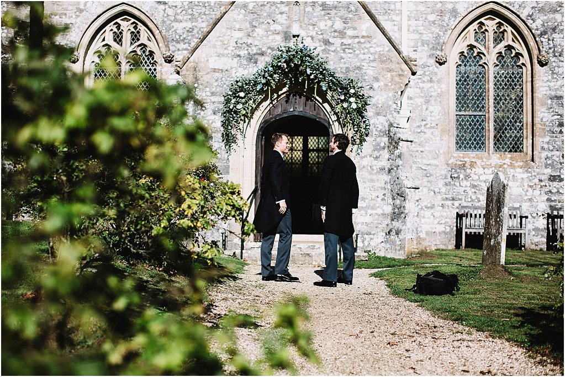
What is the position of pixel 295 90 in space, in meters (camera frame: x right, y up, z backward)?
(0.28, 2.04, -11.67)

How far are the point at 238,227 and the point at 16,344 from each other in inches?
381

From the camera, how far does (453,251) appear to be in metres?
12.9

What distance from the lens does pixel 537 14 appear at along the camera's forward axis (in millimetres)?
14031

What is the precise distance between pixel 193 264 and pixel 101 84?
90cm

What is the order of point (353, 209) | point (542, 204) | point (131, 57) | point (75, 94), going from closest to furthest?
point (75, 94)
point (131, 57)
point (353, 209)
point (542, 204)

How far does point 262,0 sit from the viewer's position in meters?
11.4

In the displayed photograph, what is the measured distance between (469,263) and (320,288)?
4.02 meters

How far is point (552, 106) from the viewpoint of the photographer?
14.0 meters

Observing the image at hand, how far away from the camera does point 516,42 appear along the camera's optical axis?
14320mm

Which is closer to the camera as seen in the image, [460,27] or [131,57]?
[131,57]

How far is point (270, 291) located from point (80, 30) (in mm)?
10081

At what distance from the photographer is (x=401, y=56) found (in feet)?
36.7

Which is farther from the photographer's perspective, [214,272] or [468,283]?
[468,283]

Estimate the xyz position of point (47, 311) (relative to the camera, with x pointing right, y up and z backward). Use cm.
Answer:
(-63, -33, -151)

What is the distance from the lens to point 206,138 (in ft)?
6.07

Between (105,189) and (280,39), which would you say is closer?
(105,189)

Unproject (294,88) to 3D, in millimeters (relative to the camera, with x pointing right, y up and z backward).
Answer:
(252, 2076, -11641)

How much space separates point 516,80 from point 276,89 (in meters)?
6.74

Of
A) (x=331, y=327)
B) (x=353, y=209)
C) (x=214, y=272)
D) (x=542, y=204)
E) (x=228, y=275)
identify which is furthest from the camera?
(x=542, y=204)

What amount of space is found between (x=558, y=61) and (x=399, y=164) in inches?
239

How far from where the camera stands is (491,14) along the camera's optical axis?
14.3 meters

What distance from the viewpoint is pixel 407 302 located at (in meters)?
6.90
